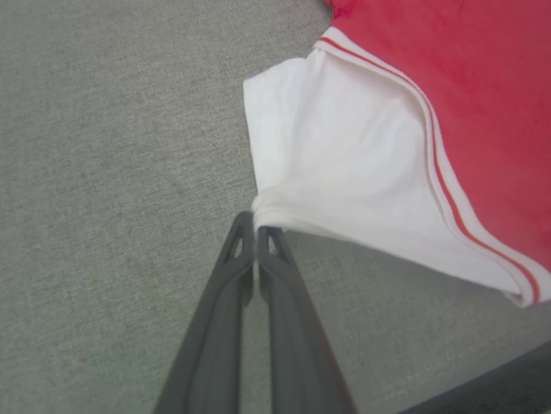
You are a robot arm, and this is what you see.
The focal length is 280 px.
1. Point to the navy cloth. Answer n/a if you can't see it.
n/a
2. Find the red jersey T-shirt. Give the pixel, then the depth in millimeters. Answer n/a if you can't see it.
507,115, 146 mm
